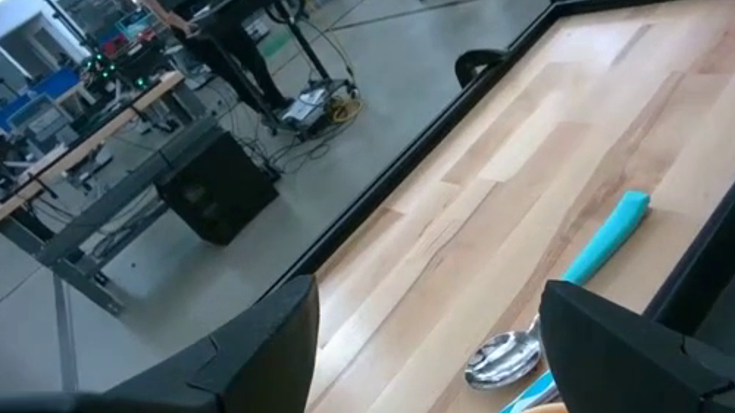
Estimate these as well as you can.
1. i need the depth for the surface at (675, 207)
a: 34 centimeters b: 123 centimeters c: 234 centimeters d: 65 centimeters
a
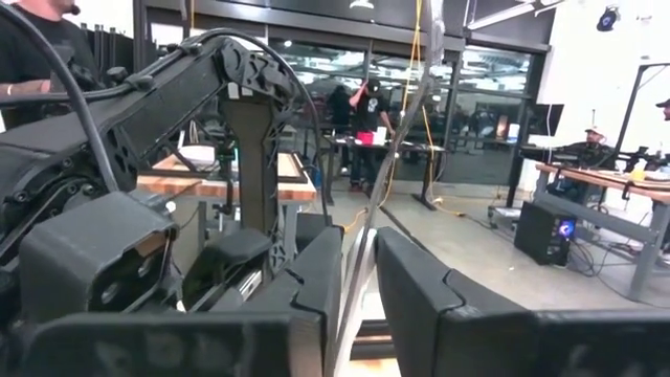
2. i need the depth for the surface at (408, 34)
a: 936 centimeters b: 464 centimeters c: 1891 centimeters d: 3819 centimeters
b
